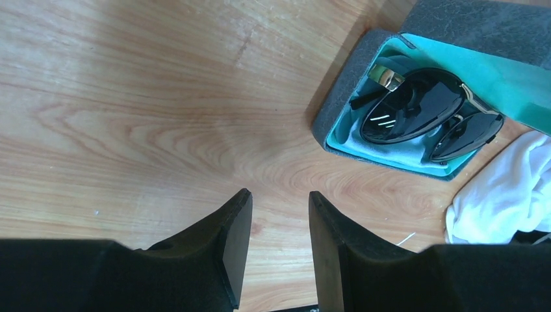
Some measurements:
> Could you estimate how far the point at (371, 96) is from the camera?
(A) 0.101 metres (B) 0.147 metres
B
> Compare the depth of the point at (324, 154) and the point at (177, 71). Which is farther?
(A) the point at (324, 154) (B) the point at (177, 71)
A
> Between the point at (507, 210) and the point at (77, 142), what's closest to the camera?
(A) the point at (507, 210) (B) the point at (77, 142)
B
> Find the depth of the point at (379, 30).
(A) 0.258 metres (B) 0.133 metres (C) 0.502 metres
B
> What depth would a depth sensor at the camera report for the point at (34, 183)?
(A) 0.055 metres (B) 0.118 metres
B
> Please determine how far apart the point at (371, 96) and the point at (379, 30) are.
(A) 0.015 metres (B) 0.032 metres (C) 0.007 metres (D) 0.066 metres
B
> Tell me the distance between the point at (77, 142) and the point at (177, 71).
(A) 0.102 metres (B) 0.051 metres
B
